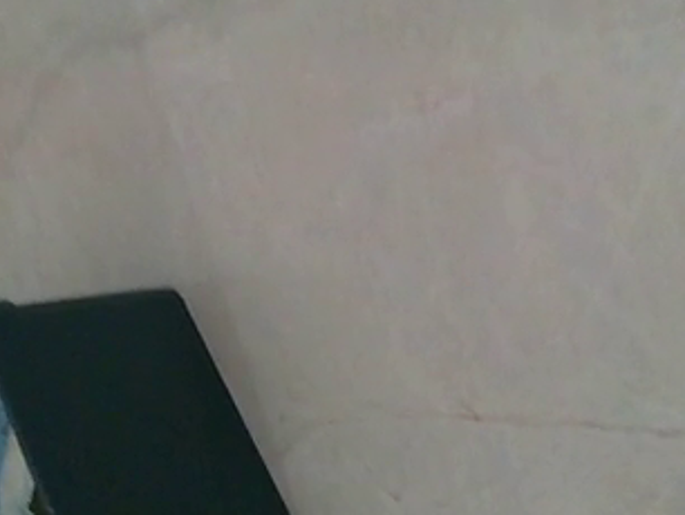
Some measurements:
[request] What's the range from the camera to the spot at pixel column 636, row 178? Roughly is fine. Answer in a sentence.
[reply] I'd estimate 0.19 metres.
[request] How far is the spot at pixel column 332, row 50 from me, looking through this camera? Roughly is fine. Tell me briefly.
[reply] Close to 0.25 metres.
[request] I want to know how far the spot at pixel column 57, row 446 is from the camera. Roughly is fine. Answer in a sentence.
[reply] Its depth is about 0.25 metres.
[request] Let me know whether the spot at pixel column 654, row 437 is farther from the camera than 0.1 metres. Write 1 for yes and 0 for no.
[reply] 1
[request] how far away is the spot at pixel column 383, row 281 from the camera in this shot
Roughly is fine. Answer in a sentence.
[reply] I'd say 0.24 metres.
